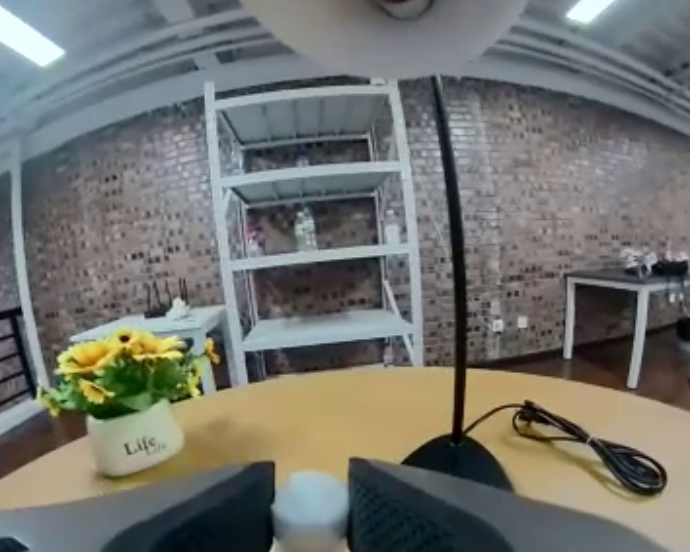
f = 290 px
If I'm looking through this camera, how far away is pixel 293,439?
35.2 centimeters.

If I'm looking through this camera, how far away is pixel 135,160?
198.4 centimeters.

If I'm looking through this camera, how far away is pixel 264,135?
192.0 centimeters.

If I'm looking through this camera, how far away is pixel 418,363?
157.8 centimeters.

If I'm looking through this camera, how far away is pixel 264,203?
205.4 centimeters.

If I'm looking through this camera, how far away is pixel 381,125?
214.9 centimeters.

